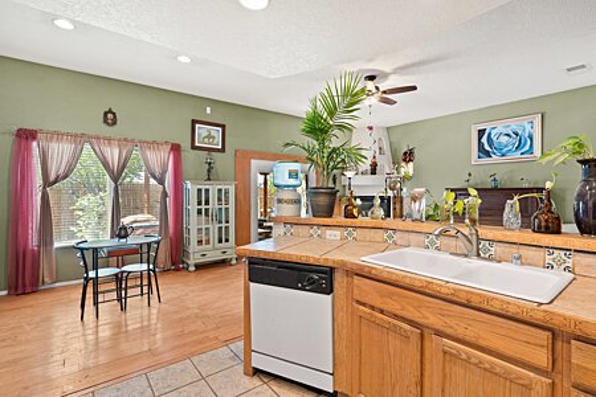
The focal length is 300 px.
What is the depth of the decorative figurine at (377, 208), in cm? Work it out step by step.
Edges: (377, 195), (377, 219)
True size ≈ 18.5 cm
Apparent size = 219 − 195 = 24 px
Distance = focal length × true size ÷ apparent size = 300 × 18.5 ÷ 24 = 231.2 cm
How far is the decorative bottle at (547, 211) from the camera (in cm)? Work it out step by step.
Edges: (546, 189), (546, 233)
True size ≈ 22.3 cm
Apparent size = 233 − 189 = 44 px
Distance = focal length × true size ÷ apparent size = 300 × 22.3 ÷ 44 = 152.0 cm
